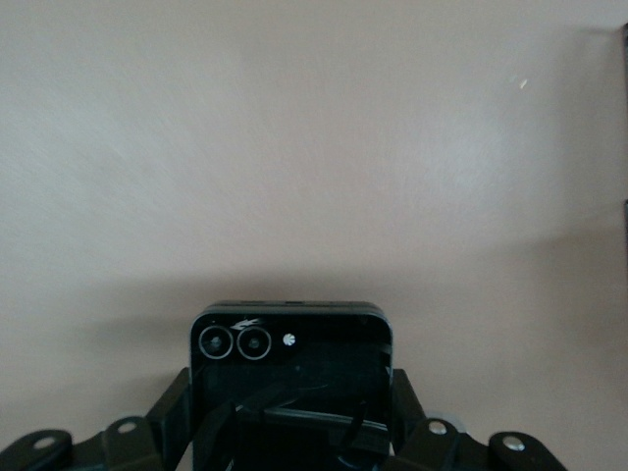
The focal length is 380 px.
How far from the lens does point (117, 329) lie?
0.187 metres

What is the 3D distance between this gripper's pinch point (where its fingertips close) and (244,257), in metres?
0.071

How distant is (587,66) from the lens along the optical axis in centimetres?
27.5

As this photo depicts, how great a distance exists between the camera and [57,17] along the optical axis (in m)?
0.176

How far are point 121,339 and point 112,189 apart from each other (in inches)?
2.91

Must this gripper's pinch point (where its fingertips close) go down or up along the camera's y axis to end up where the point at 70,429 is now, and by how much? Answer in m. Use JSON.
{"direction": "down", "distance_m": 0.029}

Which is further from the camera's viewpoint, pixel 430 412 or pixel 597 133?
pixel 597 133

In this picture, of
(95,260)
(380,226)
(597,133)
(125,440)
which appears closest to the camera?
(125,440)

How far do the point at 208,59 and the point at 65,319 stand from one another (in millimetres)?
147

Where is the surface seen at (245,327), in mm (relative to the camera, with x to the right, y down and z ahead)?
(-26, 32, 139)

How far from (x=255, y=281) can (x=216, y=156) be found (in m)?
0.069

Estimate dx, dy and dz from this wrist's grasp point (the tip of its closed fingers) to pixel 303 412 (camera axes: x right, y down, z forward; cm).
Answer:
(0.5, 0.1, -2.6)

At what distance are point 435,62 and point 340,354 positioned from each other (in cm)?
19.2

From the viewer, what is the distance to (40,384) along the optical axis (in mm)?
178

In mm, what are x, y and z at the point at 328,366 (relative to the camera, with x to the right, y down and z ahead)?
(4, 46, 139)

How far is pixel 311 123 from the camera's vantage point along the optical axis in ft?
0.696

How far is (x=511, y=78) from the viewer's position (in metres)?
0.254

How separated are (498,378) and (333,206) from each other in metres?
0.166

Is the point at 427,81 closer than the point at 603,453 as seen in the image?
Yes

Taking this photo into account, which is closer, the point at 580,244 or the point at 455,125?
the point at 455,125

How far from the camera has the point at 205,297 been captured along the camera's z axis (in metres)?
0.198

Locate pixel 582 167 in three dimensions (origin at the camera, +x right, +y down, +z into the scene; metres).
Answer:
(0.193, -0.053, 0.274)

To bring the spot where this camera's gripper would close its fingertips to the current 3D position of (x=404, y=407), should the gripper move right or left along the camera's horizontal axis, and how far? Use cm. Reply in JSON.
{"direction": "right", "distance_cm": 3.9}

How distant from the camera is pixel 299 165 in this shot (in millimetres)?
210

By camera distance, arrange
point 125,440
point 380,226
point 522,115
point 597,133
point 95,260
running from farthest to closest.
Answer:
point 597,133
point 522,115
point 380,226
point 95,260
point 125,440

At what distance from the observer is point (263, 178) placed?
8.06 inches

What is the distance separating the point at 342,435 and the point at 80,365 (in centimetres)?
13.2
